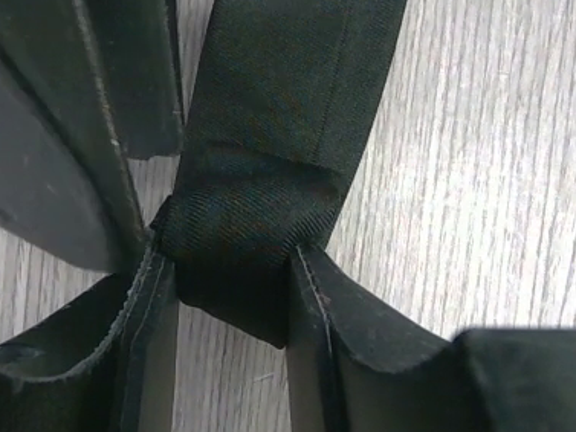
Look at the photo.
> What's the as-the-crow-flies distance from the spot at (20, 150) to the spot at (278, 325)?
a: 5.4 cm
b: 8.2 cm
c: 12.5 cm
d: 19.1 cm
b: 8.2 cm
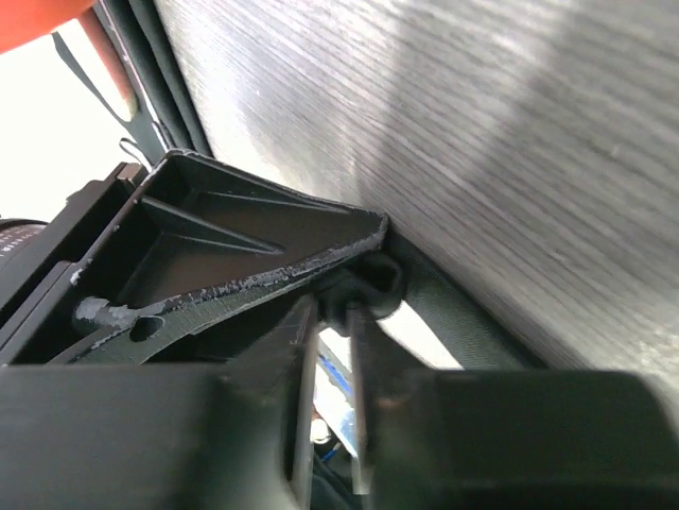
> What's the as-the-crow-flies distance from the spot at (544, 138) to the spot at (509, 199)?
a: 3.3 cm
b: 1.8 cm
b: 1.8 cm
